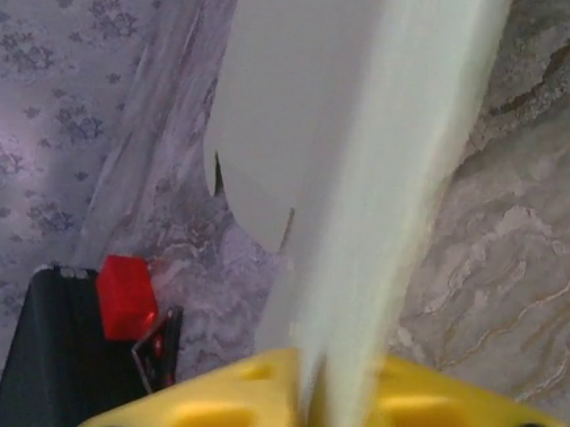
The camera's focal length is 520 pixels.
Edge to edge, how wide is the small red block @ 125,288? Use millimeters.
~40 millimeters

